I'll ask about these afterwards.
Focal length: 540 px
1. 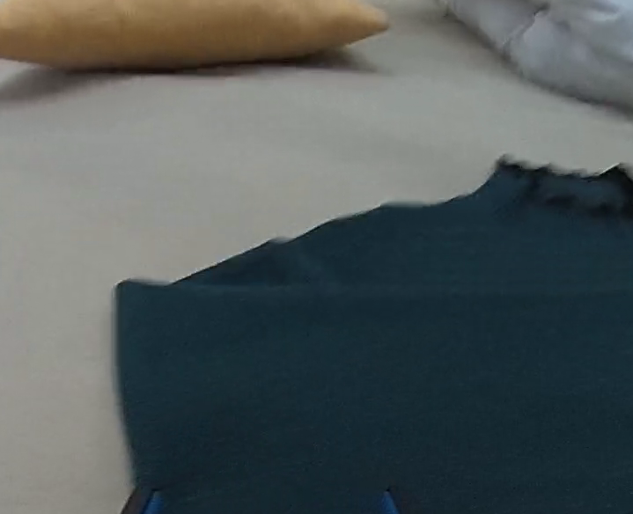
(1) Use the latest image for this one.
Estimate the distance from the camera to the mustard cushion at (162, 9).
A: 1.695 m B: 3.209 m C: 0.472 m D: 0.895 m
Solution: C: 0.472 m
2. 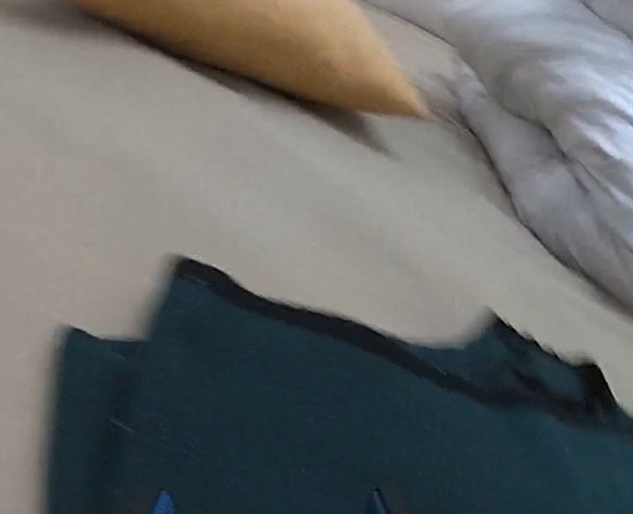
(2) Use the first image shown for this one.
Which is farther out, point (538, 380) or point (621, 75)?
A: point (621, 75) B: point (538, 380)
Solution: A: point (621, 75)
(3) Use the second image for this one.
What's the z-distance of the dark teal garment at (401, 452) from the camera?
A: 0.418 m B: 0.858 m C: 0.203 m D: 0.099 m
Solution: C: 0.203 m
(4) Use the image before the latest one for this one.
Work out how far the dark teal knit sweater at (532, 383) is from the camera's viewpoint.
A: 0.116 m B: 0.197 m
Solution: B: 0.197 m
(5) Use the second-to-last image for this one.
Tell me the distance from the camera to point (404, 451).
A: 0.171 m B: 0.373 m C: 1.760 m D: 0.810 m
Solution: A: 0.171 m
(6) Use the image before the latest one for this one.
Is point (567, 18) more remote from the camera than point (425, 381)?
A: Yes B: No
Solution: A: Yes
